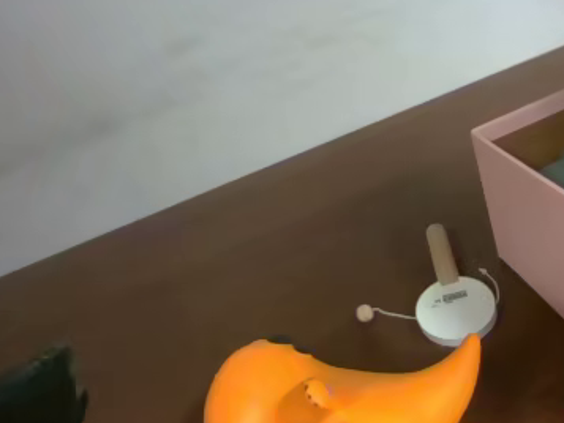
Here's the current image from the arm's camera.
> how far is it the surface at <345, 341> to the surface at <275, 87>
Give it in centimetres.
34.3 cm.
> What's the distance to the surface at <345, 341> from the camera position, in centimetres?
34.6 cm.
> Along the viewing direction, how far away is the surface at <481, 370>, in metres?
0.284 m.
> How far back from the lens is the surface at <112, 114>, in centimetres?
59.3 cm.
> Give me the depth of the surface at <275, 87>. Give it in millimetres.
595 mm.
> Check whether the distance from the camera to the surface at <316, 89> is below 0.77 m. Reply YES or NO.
YES.
